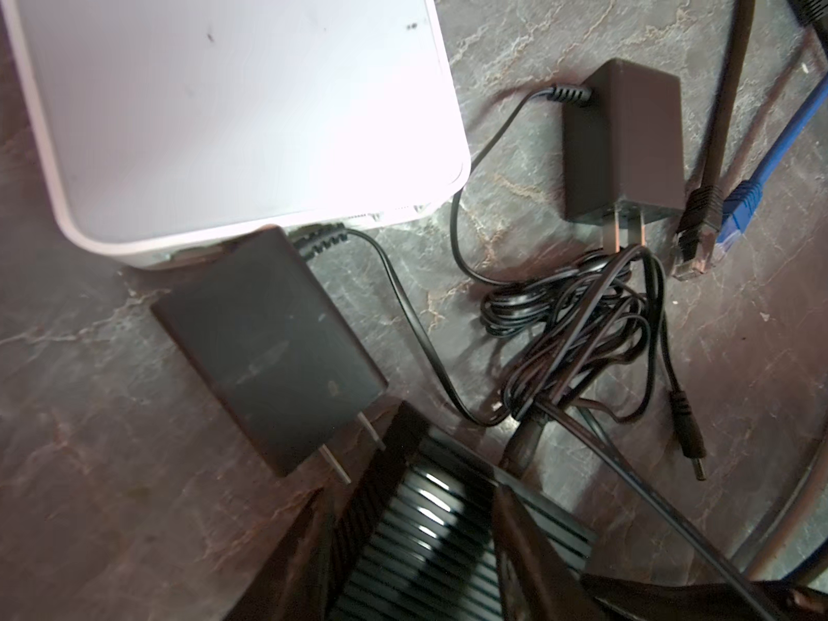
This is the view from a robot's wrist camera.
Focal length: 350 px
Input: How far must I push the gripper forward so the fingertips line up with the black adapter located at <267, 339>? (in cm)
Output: roughly 1.2 centimeters
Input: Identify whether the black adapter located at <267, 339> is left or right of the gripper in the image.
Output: left
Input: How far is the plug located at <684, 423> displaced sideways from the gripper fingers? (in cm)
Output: 11.9 centimeters to the right
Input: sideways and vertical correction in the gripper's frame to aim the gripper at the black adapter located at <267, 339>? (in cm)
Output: 3.4 centimeters to the left, then 4.3 centimeters up
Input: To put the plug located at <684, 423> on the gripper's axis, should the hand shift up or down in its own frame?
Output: down
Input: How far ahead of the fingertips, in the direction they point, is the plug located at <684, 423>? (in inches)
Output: roughly 2.0 inches
